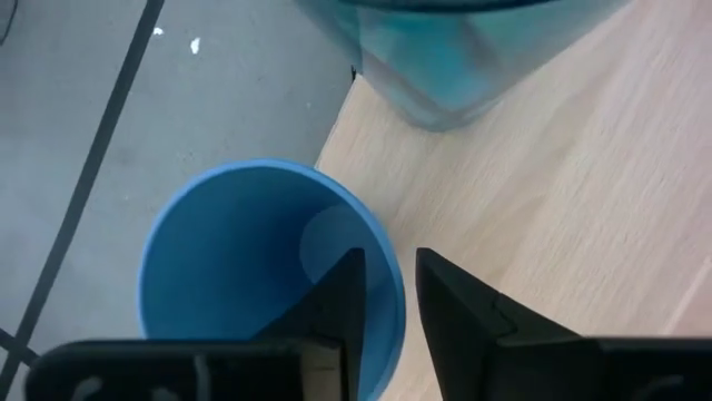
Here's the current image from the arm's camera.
The smooth blue cup @ (246, 280): offset from the fingertips, in the hand frame? Give it in centimeters. Count right and up and forward as positive.
(-5.8, -2.7, +3.6)
